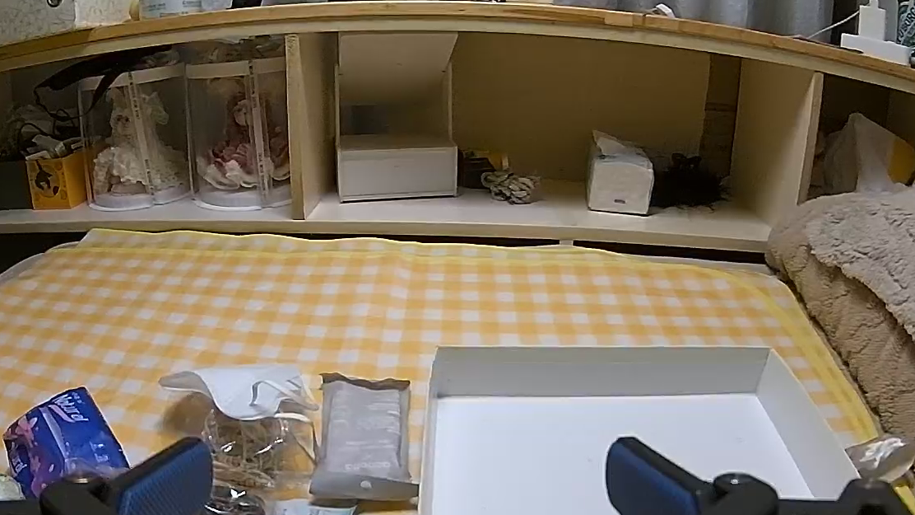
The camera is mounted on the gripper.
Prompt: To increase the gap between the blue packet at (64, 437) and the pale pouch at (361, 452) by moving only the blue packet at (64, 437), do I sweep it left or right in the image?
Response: left

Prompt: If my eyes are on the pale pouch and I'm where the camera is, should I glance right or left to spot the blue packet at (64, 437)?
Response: left

